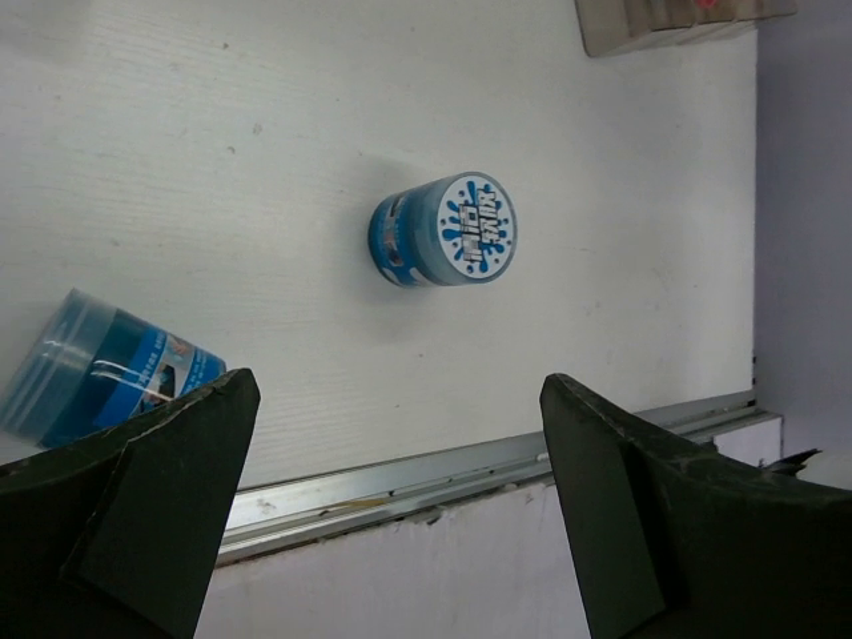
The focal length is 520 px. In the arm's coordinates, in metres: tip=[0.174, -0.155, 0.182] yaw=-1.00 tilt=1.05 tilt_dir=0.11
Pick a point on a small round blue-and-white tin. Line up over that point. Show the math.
Small round blue-and-white tin: at (445, 232)
Spot straight below the gripper: (219, 357)
Gap right in the picture ≈ 0.099 m
Gap up in the picture ≈ 0.069 m
Picture right, in the arm's axes = (cos(yaw), sin(yaw)) = (cos(-1.00), sin(-1.00)) = (0.540, -0.841)
Picture up, in the arm's axes = (-sin(yaw), cos(yaw)) = (0.841, 0.540)
Move = gap right × picture right + gap up × picture up = 0.099 × (0.540, -0.841) + 0.069 × (0.841, 0.540) = (0.111, -0.046) m
Goal = tip + move = (0.174, -0.155) + (0.111, -0.046) = (0.285, -0.201) m
Distance to move = √(0.111² + (-0.046)²) = 0.120 m
Lined up to begin with (within 0.02 m)? 0.120 ≥ 0.02, so no
